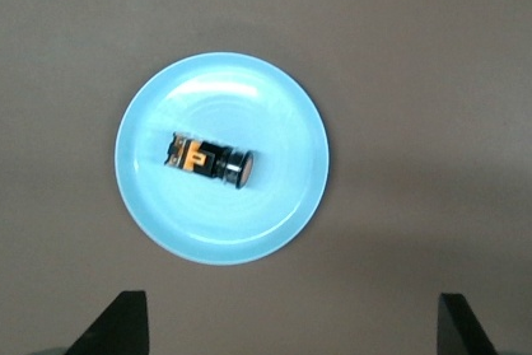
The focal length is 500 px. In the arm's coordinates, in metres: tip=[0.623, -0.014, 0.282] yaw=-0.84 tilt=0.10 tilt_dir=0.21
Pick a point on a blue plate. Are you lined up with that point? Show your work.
Blue plate: pixel (281, 205)
Going straight down, the gripper lands at: (298, 202)
Offset right in the picture: about -0.015 m
Offset up in the picture: about -0.003 m
Picture right, in the arm's axes = (cos(yaw), sin(yaw)) = (cos(-0.84), sin(-0.84)) = (0.667, -0.745)
Picture up, in the arm's axes = (-sin(yaw), cos(yaw)) = (0.745, 0.667)
Move = offset right * picture right + offset up * picture up = -0.015 * (0.667, -0.745) + (-0.003) * (0.745, 0.667) = (-0.012, 0.009) m
Goal = tip + move = (0.623, -0.014) + (-0.012, 0.009) = (0.611, -0.005) m
Length of the move = sqrt((-0.012)^2 + 0.009^2) = 0.015 m
Lined up (within 0.02 m)? 0.015 < 0.02, so yes
